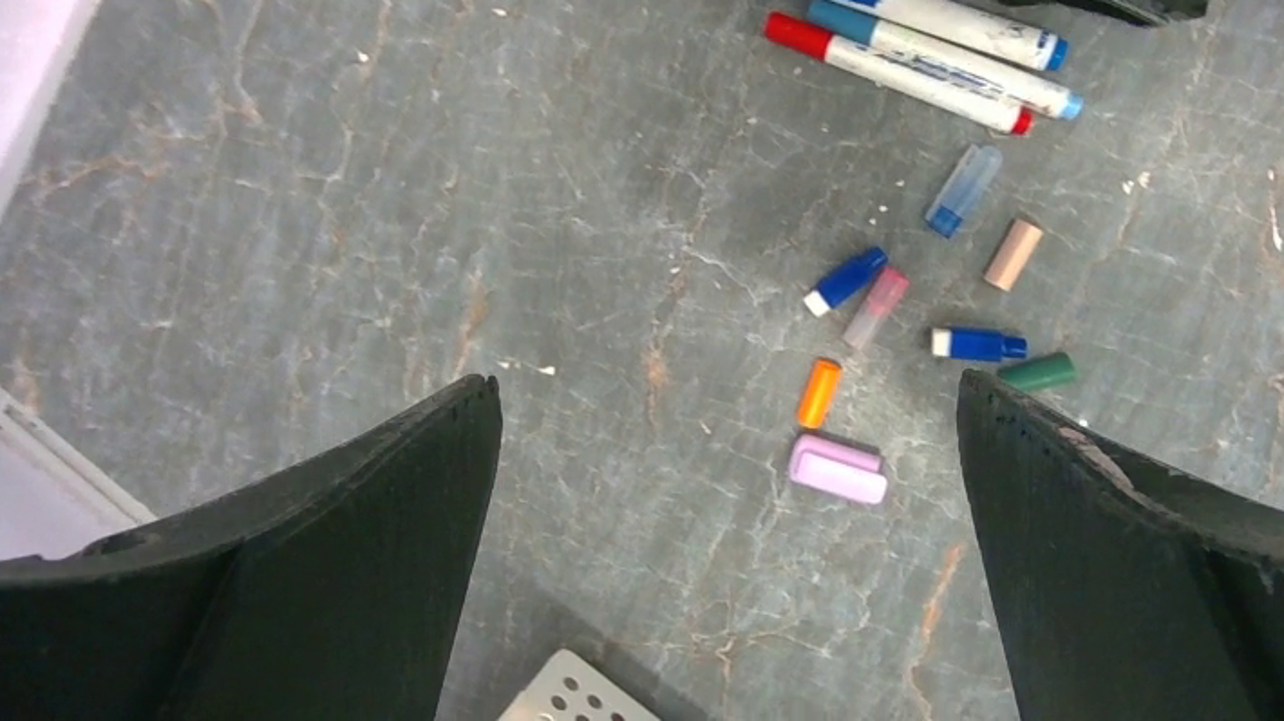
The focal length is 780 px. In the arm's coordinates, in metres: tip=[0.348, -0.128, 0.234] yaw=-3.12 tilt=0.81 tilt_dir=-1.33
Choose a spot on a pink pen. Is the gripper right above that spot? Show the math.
Pink pen: at (890, 282)
Where the gripper would land: (836, 283)
Error right in the picture ≈ 0.024 m
Error up in the picture ≈ -0.001 m
Picture right, in the arm's axes = (cos(yaw), sin(yaw)) = (cos(-3.12), sin(-3.12)) = (-1.000, -0.022)
Picture up, in the arm's axes = (-sin(yaw), cos(yaw)) = (0.022, -1.000)
Move = error right * picture right + error up * picture up = 0.024 * (-1.000, -0.022) + (-0.001) * (0.022, -1.000) = (-0.024, 0.000) m
New position = tip + move = (0.348, -0.128) + (-0.024, 0.000) = (0.324, -0.128) m
Distance to move = sqrt((-0.024)^2 + 0.000^2) = 0.024 m
Lined up (within 0.02 m)? 0.024 >= 0.02, so no
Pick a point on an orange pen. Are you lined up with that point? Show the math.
Orange pen: at (827, 369)
Where the gripper would land: (836, 283)
Error right in the picture ≈ -0.005 m
Error up in the picture ≈ -0.041 m
Picture right, in the arm's axes = (cos(yaw), sin(yaw)) = (cos(-3.12), sin(-3.12)) = (-1.000, -0.022)
Picture up, in the arm's axes = (-sin(yaw), cos(yaw)) = (0.022, -1.000)
Move = error right * picture right + error up * picture up = -0.005 * (-1.000, -0.022) + (-0.041) * (0.022, -1.000) = (0.004, 0.041) m
New position = tip + move = (0.348, -0.128) + (0.004, 0.041) = (0.352, -0.087) m
Distance to move = sqrt(0.004^2 + 0.041^2) = 0.041 m
Lined up (within 0.02 m)? 0.041 >= 0.02, so no
